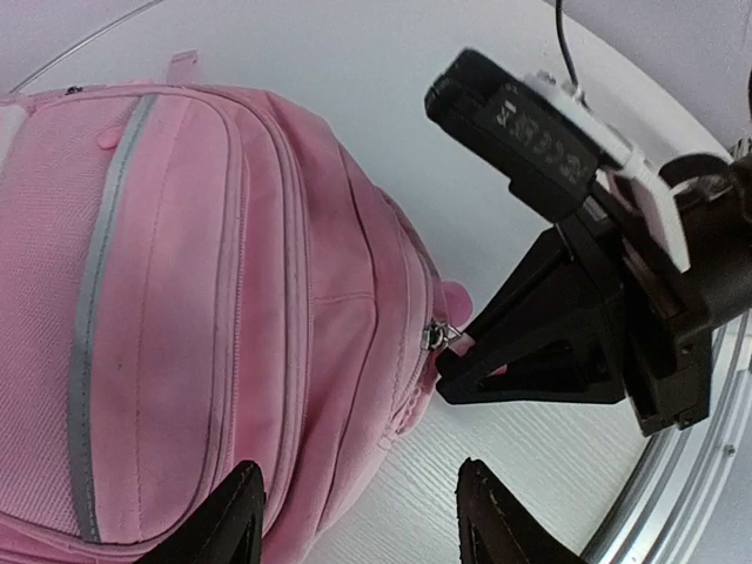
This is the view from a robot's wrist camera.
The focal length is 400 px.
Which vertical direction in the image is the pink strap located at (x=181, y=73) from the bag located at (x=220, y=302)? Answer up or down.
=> up
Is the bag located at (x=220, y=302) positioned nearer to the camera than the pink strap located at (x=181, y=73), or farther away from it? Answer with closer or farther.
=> closer
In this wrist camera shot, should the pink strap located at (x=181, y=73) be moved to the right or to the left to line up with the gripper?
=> right
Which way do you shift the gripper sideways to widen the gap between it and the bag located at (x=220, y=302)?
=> right
